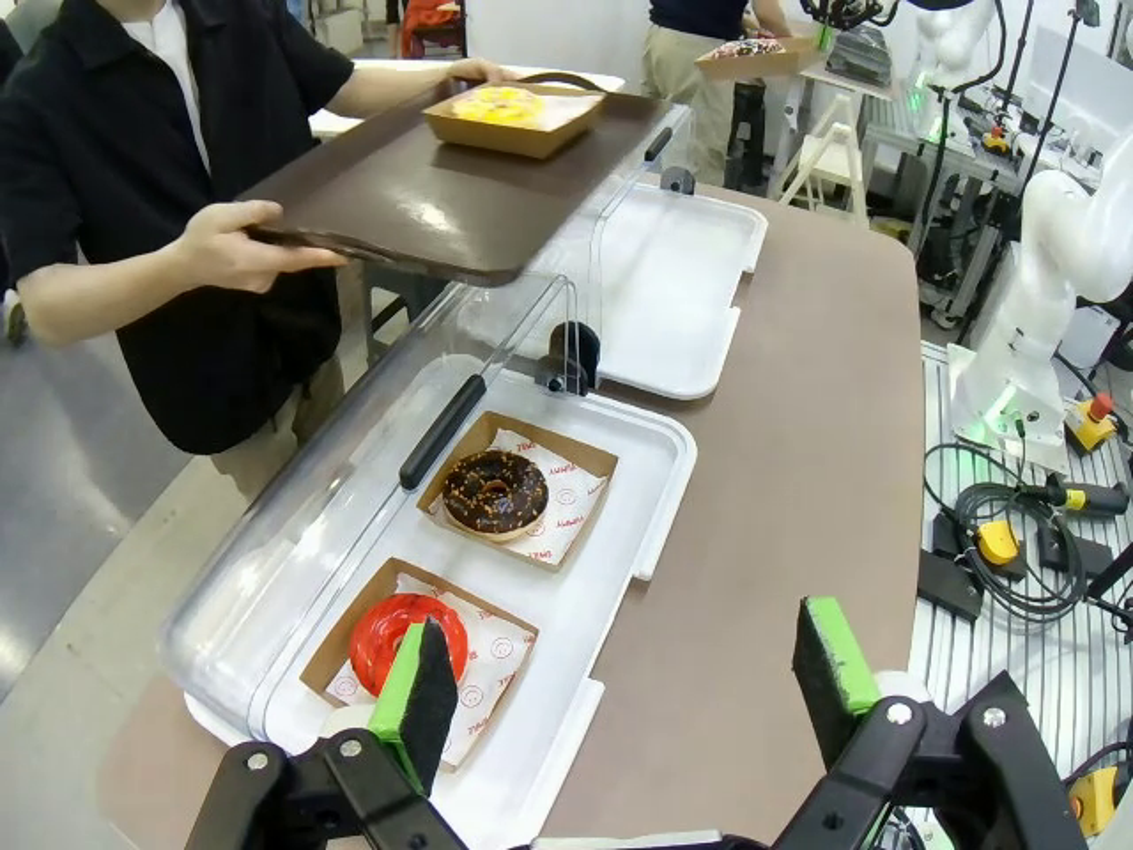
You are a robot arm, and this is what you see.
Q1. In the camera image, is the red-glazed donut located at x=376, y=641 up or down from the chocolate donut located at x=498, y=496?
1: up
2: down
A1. 2

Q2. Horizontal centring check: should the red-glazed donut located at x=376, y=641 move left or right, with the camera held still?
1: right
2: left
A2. 1

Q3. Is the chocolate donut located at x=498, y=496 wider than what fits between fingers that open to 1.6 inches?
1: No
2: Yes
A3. 2

